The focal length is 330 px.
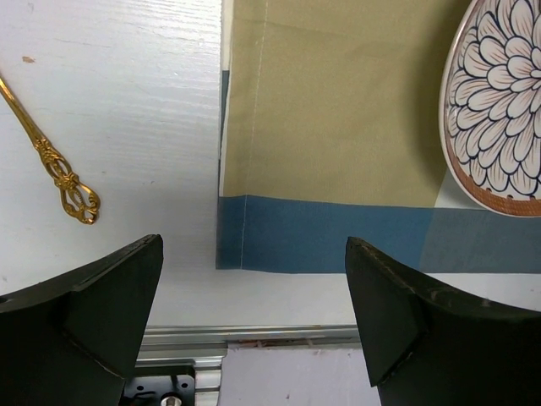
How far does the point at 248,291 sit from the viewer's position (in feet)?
0.954

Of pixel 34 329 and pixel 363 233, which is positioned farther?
pixel 363 233

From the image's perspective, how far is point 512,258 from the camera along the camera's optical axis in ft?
1.041

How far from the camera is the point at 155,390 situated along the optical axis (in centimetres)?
31.3

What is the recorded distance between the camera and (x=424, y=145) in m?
0.257

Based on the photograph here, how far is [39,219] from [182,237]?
0.103 meters

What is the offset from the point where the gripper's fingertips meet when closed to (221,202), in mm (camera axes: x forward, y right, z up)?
(103, -27, 19)

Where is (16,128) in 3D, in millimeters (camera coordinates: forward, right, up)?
(215, -162, 50)

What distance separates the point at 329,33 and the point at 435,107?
0.326 ft

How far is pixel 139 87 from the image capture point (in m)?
0.216

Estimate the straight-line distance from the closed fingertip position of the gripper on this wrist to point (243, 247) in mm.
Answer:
122

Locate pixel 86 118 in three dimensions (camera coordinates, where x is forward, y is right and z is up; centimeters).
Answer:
(21.8, -11.8, 5.8)

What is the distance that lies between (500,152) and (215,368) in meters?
0.316

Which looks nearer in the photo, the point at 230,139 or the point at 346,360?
the point at 230,139

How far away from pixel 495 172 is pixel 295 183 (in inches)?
6.40

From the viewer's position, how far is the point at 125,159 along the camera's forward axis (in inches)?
9.14

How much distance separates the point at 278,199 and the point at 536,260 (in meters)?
0.271

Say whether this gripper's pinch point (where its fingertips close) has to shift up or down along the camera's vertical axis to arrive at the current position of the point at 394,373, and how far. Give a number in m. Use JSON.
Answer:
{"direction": "down", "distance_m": 0.030}

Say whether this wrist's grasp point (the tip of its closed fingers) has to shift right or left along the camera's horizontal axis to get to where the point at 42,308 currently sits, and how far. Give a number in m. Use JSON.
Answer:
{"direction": "left", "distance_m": 0.042}

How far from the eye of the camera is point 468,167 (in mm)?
250

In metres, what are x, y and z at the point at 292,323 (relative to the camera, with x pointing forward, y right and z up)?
(0.313, 0.027, -0.111)

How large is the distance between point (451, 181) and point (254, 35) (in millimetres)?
195

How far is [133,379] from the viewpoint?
30.0cm

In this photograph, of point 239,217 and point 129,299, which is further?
point 239,217

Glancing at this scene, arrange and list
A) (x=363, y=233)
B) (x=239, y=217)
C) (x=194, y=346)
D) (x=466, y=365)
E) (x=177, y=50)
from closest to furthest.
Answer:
(x=466, y=365)
(x=177, y=50)
(x=239, y=217)
(x=363, y=233)
(x=194, y=346)

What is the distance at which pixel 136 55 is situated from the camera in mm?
208

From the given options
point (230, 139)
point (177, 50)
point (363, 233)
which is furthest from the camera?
point (363, 233)
